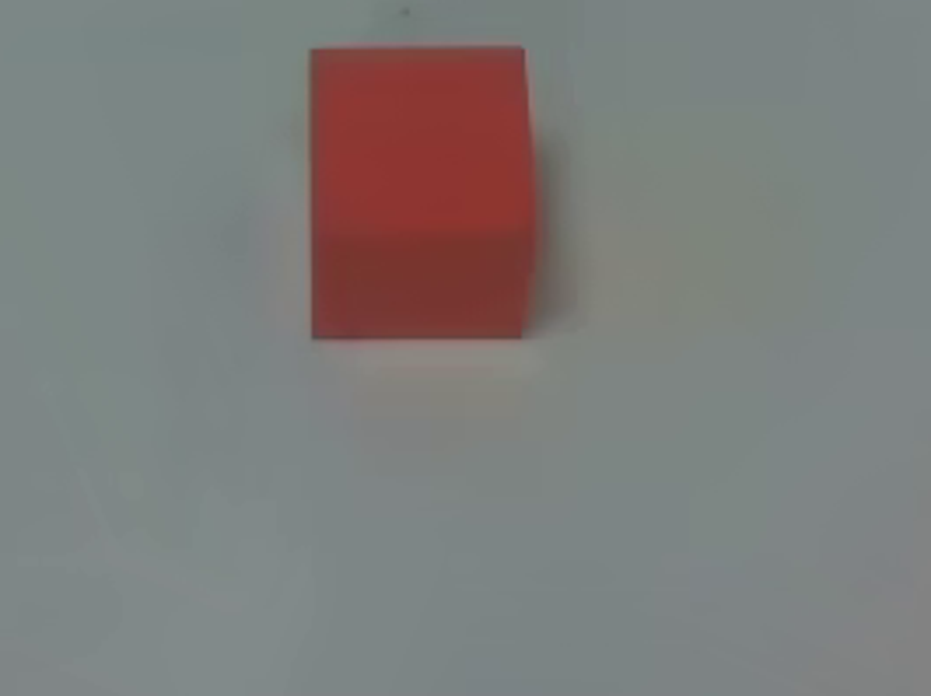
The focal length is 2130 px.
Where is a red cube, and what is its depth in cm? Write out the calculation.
Location: (425, 155)
Edge pixels: (425, 47), (425, 337)
Span in the image = 337 − 47 = 290 px
Physical span ≈ 5.4 cm
Distance from the camera = focal length × physical span / span in the image = 2130 × 5.4 / 290 = 39.7 cm
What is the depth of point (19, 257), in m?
0.411
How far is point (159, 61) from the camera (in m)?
0.441
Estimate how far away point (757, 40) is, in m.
0.447
